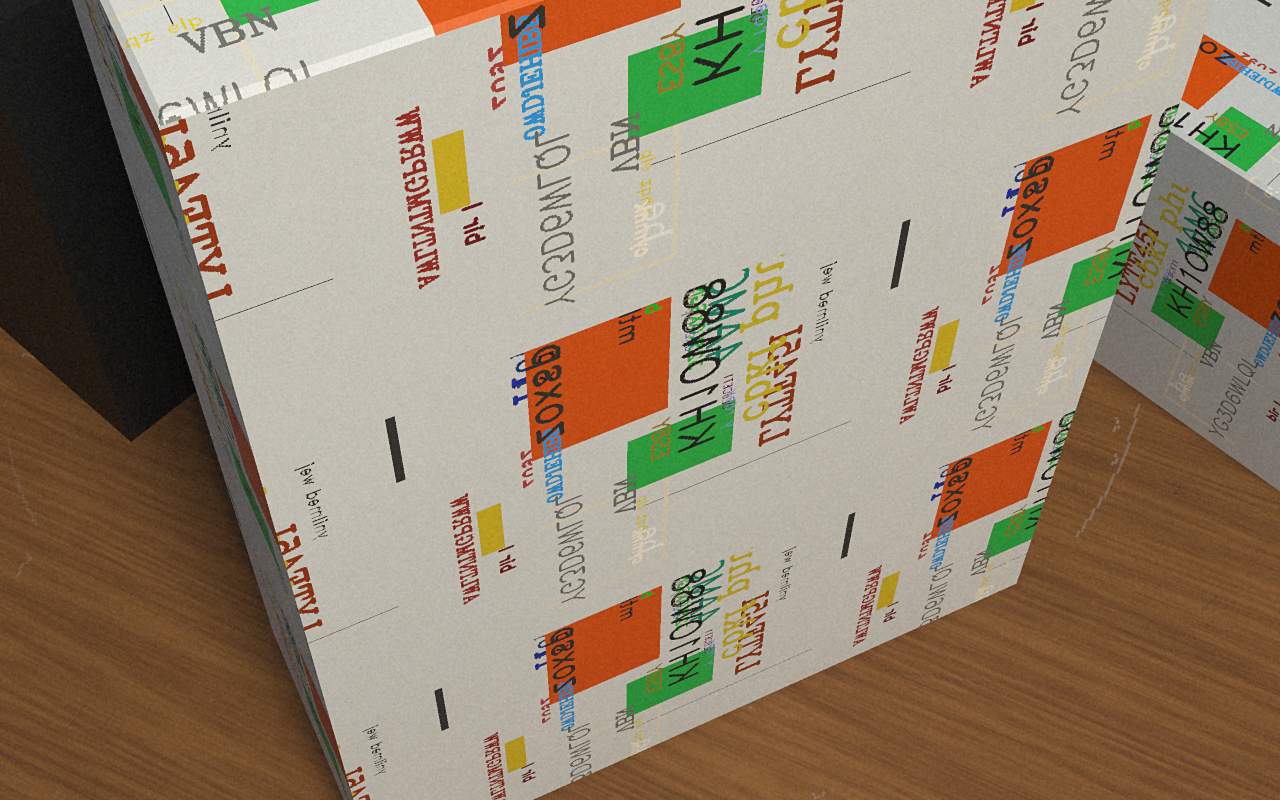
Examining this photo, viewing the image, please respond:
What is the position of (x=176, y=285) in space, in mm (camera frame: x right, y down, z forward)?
(-64, -16, 260)

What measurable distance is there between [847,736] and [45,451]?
183 mm

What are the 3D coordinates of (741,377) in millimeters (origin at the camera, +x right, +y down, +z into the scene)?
(15, -3, 280)

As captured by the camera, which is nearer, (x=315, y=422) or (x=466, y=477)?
(x=315, y=422)

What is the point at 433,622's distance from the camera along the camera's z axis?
294mm

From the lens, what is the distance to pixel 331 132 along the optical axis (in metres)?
0.203

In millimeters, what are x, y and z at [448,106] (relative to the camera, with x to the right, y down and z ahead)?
(-21, -32, 208)

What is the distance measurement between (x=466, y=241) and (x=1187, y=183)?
0.195m

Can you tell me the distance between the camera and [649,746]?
1.215 feet

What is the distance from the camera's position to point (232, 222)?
20.7 centimetres

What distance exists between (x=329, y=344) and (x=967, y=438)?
0.455 ft

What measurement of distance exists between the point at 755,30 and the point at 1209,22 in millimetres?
193

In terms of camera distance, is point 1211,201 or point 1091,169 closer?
point 1091,169

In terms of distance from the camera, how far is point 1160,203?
1.247ft

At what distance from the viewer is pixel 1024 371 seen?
32.1 centimetres

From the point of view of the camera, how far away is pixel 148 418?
41.3 centimetres

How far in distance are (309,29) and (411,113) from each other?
0.015 meters

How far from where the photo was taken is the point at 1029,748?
372mm

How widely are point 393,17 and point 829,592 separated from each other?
0.183 meters

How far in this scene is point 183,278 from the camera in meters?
0.241

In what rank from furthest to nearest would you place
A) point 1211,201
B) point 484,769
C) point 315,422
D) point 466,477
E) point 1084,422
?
1. point 1084,422
2. point 1211,201
3. point 484,769
4. point 466,477
5. point 315,422

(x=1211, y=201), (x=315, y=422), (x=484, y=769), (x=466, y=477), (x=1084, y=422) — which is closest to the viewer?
(x=315, y=422)

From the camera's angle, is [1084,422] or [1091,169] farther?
[1084,422]
